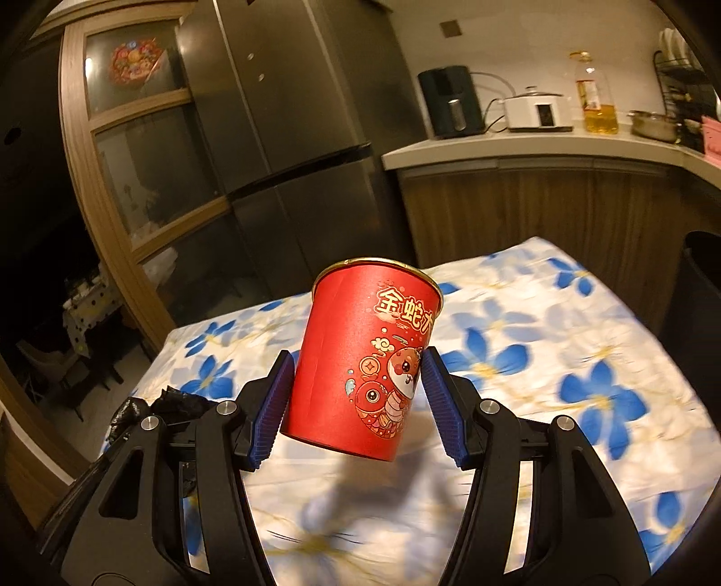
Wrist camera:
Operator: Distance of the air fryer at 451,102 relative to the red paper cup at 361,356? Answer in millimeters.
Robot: Roughly 1053 mm.
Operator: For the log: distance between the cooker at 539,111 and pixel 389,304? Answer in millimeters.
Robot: Roughly 988 mm.
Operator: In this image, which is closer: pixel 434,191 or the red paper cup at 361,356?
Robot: The red paper cup at 361,356.
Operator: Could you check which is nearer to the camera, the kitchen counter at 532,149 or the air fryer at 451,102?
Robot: The kitchen counter.
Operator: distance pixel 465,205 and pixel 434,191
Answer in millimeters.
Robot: Roughly 104 mm.
